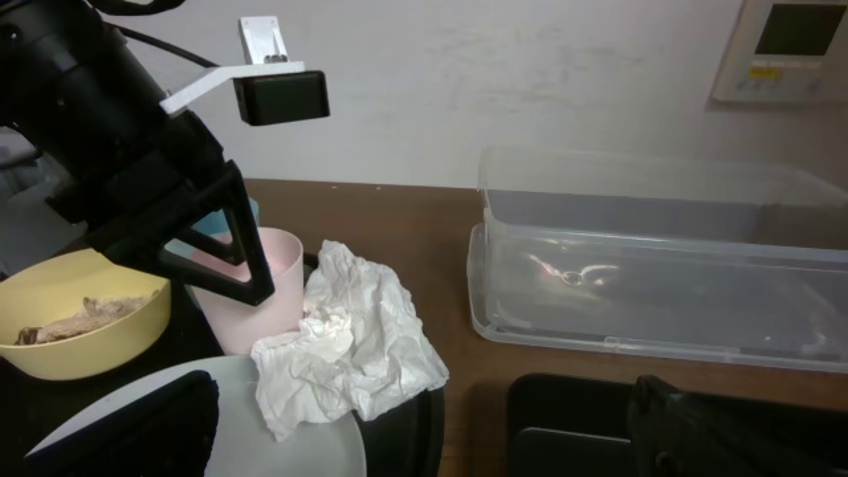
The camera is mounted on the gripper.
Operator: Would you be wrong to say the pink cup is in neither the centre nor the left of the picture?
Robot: yes
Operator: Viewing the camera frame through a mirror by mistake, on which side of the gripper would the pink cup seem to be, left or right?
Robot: right
